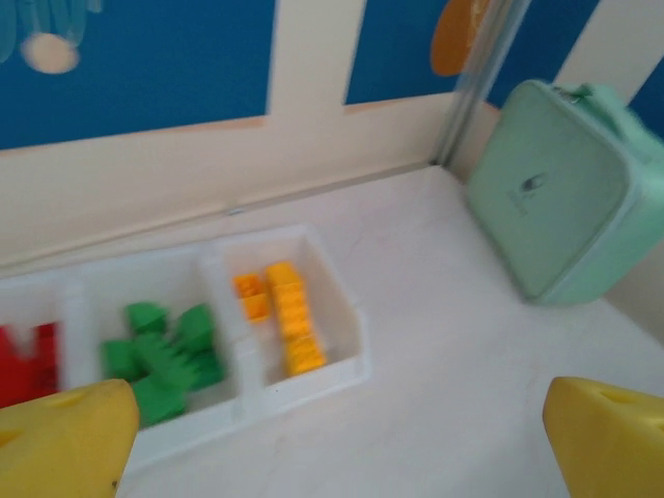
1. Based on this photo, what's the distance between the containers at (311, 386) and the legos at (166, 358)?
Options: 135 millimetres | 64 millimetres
135 millimetres
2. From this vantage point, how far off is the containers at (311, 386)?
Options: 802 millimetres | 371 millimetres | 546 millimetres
371 millimetres
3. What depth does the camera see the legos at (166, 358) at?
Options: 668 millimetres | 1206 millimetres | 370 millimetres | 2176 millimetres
370 millimetres
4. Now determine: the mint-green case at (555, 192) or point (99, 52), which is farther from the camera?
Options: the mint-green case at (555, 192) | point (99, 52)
the mint-green case at (555, 192)
